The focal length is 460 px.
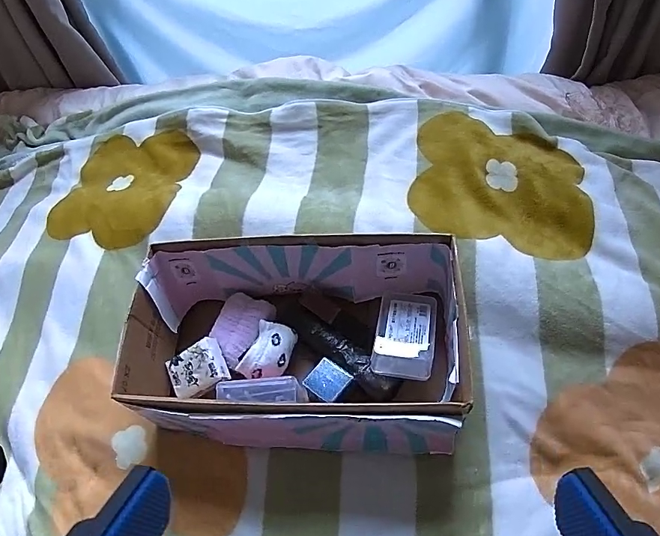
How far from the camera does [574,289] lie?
1.457 feet

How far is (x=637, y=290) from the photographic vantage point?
0.42 m

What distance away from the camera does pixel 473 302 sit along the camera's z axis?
18.42 inches

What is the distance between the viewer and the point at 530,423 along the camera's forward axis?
0.40m

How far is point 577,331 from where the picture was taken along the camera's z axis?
16.80 inches

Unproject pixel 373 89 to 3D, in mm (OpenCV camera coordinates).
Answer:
(64, -282, 681)

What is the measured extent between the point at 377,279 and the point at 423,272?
0.156 ft

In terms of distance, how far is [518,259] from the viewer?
0.48 m

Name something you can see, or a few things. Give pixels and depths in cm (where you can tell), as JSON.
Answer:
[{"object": "clear lidded box", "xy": [405, 336]}, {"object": "pink sock", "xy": [239, 321], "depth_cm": 46.9}, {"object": "floral tissue pack", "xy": [198, 367], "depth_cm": 43.8}, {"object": "small blue cube", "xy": [329, 381], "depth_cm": 41.7}, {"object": "panda-print sock", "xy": [273, 351], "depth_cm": 43.7}, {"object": "open cardboard box", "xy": [284, 411], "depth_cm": 34.7}]

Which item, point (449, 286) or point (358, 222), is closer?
point (449, 286)

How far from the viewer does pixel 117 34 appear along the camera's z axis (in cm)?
93.6

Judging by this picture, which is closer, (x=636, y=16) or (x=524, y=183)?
(x=524, y=183)

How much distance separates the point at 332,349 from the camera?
450 millimetres

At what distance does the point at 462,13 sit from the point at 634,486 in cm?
94.5

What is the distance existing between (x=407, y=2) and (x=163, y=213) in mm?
697

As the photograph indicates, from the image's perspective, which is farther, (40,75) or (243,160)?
(40,75)

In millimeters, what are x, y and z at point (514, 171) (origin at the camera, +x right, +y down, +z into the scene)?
(236, -132, 558)

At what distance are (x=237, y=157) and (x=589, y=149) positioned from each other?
20.70 inches
